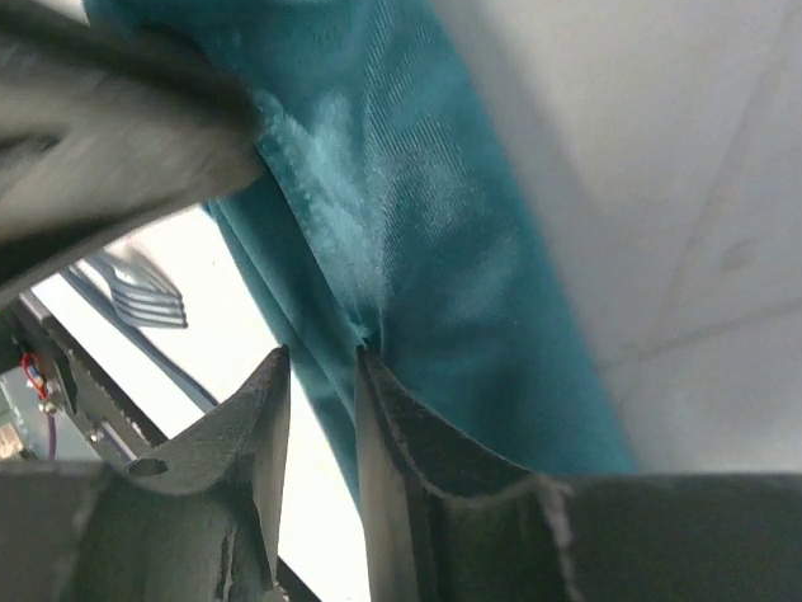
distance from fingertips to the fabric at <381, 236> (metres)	0.043
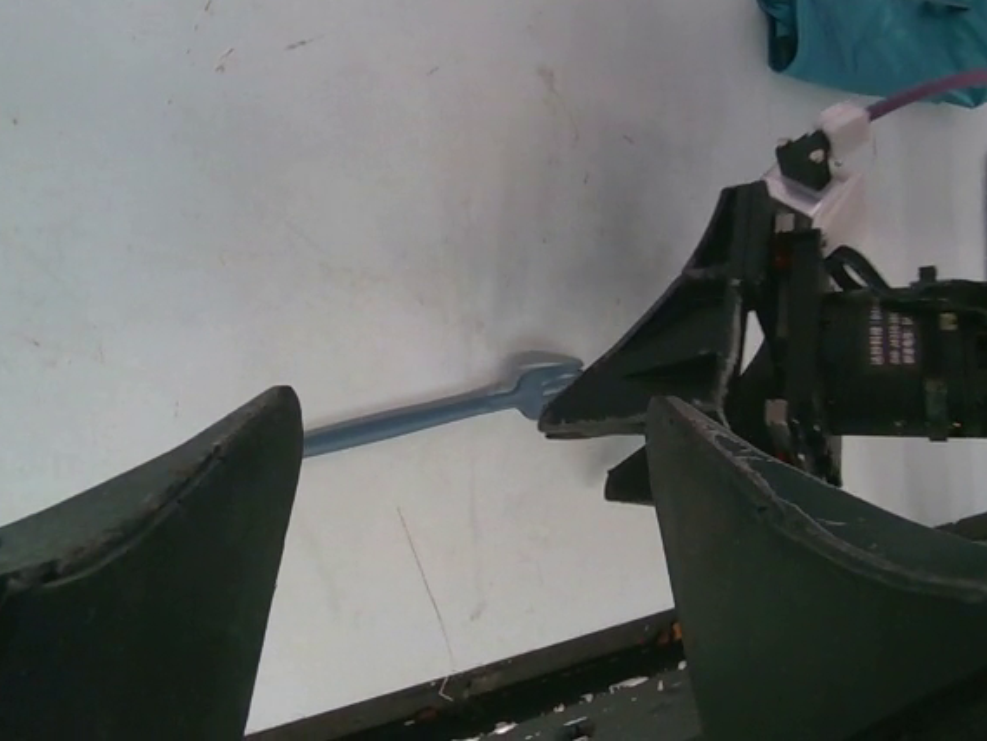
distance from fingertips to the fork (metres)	0.196
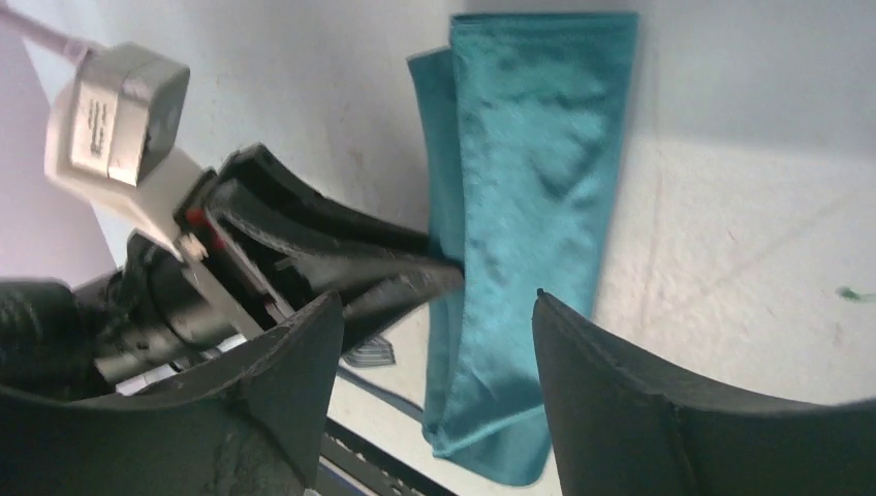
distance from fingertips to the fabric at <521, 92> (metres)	0.090
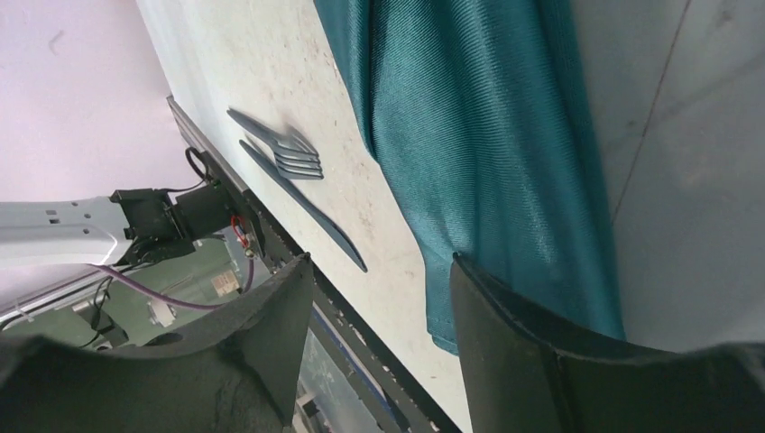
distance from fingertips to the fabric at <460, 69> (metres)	0.076
